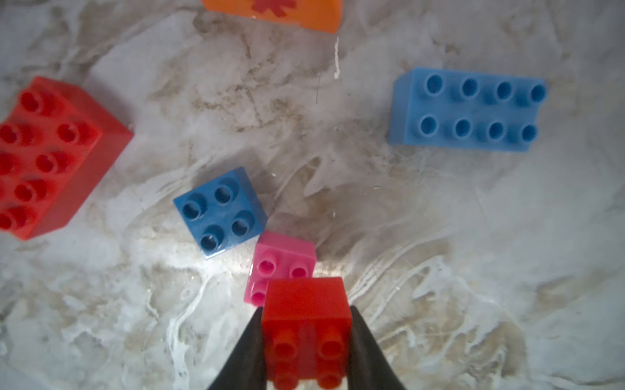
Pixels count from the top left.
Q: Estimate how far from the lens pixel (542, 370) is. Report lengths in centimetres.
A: Approximately 15.9 cm
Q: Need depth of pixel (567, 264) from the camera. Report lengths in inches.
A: Approximately 5.6 in
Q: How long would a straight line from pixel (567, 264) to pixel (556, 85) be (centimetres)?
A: Approximately 10.6 cm
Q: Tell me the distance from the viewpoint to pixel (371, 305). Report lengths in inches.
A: Approximately 5.5 in
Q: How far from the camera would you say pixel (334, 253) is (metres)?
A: Approximately 0.132 m
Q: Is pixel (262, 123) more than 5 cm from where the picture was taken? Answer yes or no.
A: Yes
